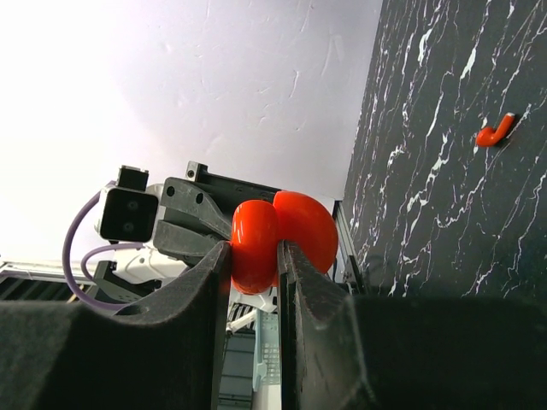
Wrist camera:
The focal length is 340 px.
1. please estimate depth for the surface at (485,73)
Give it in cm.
roughly 27.7 centimeters
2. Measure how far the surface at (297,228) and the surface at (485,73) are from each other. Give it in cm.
roughly 23.9 centimeters
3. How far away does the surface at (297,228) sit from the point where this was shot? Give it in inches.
roughly 6.0 inches
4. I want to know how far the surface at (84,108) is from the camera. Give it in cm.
roughly 74.0 centimeters
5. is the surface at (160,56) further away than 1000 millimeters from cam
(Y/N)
N
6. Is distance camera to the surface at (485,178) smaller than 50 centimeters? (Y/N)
Y
